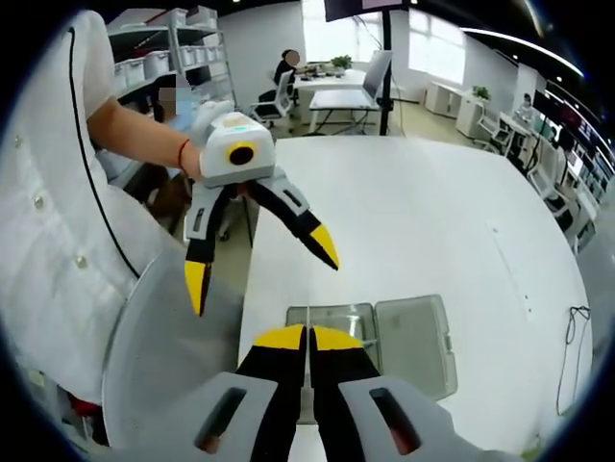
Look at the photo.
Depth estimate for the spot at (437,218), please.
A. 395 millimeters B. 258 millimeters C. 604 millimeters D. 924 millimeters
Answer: A.
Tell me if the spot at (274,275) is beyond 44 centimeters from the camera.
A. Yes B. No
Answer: B.
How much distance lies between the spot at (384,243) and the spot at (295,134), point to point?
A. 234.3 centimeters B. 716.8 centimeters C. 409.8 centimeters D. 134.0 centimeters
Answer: A.
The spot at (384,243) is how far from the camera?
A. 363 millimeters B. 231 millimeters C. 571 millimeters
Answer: A.
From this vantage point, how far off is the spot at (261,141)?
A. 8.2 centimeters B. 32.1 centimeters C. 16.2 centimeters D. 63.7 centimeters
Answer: C.
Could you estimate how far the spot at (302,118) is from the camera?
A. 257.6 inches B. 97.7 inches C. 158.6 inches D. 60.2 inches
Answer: B.
